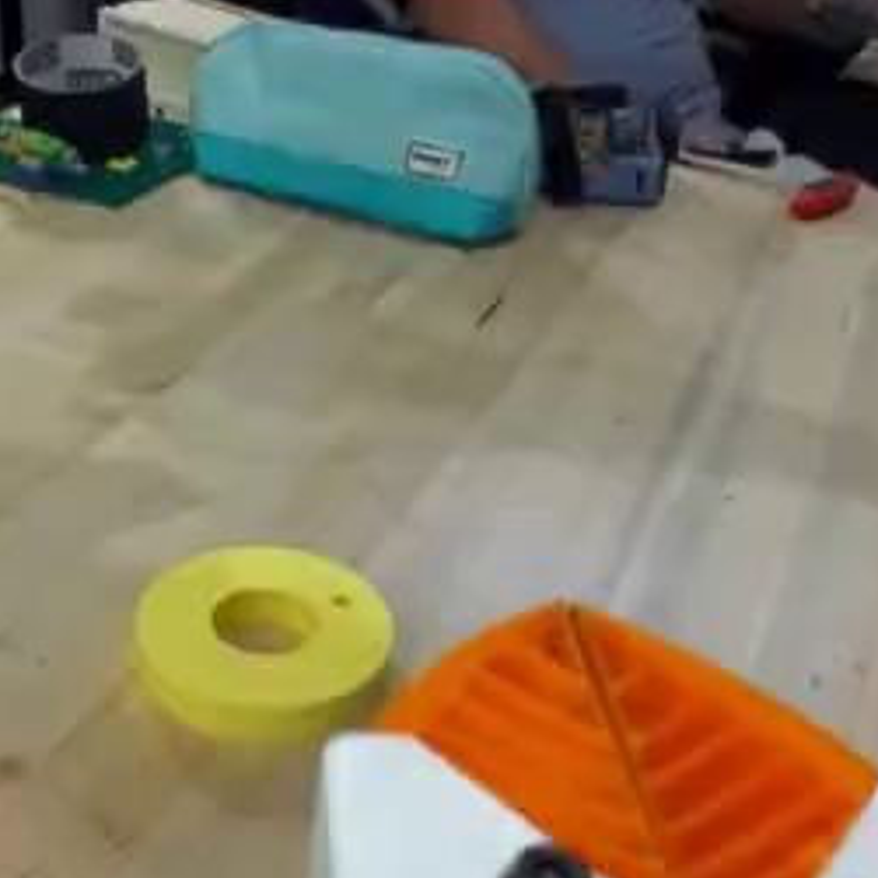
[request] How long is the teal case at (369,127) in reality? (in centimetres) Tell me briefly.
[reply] The true length of the teal case at (369,127), not its pixel size, is 22.5 centimeters.
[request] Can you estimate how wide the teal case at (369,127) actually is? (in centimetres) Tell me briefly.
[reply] The width of the teal case at (369,127) is 10.3 centimeters.
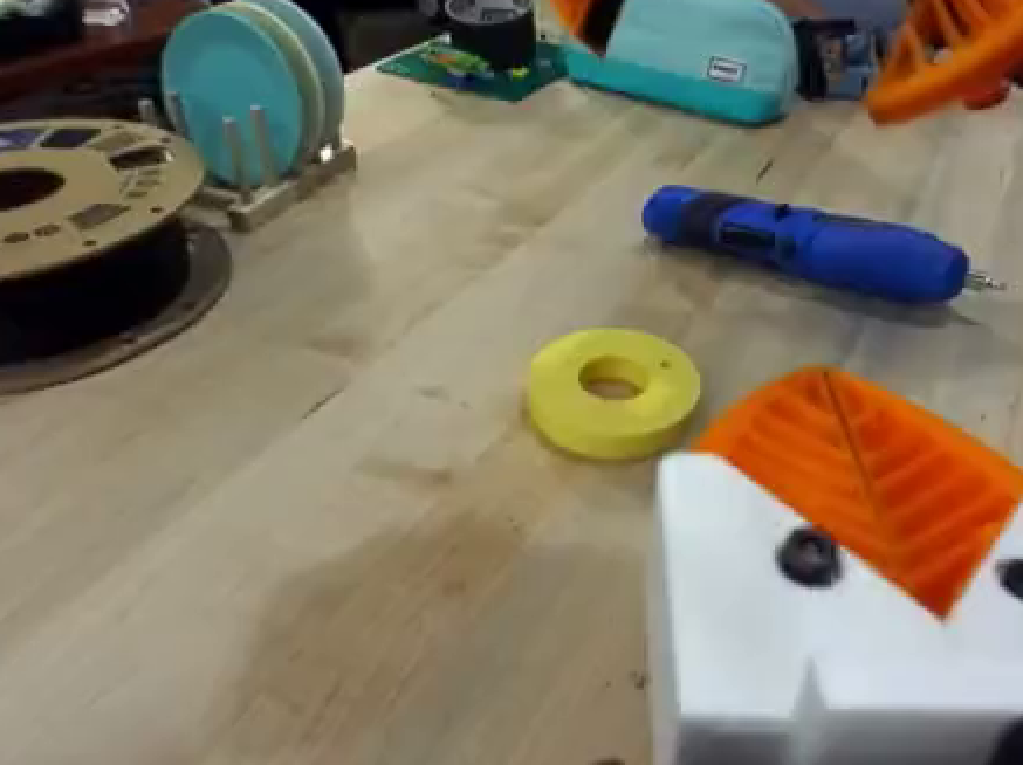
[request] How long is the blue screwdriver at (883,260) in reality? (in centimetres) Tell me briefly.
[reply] The true length of the blue screwdriver at (883,260), not its pixel size, is 23.9 centimeters.
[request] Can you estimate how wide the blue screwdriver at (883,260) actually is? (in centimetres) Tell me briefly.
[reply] The width of the blue screwdriver at (883,260) is 4.2 centimeters.
